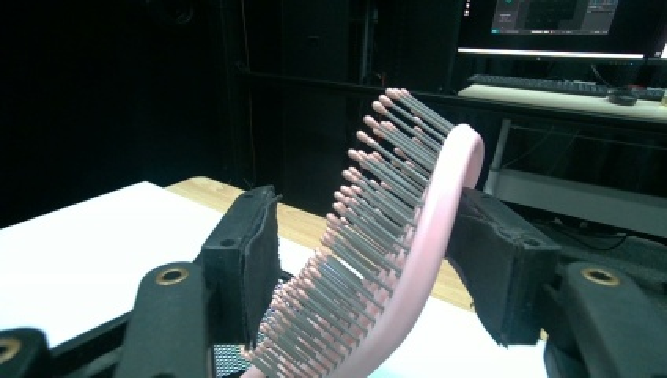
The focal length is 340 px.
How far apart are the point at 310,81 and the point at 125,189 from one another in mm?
793

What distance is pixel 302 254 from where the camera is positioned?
392 mm

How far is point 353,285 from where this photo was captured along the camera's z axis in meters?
0.081

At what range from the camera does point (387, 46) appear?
1.778 m

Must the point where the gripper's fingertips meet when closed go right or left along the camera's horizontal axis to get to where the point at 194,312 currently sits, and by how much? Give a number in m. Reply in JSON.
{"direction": "left", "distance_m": 0.032}

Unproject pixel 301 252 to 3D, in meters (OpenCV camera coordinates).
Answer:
(-0.036, 0.073, 0.394)

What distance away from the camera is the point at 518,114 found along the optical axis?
0.867 metres

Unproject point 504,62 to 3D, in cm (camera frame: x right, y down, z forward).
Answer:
(67.8, -50.1, 134.6)

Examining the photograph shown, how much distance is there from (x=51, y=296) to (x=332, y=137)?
4.249 ft

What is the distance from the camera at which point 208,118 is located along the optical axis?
137.5 centimetres

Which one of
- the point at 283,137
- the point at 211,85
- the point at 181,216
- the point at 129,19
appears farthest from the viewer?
the point at 283,137

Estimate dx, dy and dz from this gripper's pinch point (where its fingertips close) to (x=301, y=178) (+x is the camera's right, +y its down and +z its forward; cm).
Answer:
(-16.1, -5.6, 153.9)

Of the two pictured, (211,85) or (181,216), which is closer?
(181,216)

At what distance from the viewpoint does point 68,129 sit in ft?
3.315

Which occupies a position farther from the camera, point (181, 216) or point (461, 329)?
point (181, 216)

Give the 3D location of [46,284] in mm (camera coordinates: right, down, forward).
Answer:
(-278, 92, 329)

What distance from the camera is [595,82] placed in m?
1.201

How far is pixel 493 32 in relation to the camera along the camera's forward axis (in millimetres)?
1283

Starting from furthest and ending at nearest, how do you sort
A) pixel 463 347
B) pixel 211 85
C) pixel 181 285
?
pixel 211 85, pixel 463 347, pixel 181 285

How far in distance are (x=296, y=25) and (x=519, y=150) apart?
106.7 centimetres

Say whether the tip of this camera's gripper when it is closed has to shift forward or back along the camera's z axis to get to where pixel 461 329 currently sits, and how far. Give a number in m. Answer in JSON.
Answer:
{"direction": "forward", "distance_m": 0.184}

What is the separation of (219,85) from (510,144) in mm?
1222

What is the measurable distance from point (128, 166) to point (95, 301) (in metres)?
1.012

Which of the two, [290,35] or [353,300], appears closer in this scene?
[353,300]

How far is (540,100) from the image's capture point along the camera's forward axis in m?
0.990

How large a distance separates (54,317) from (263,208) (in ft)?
1.046

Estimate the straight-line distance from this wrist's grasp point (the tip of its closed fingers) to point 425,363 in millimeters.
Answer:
210
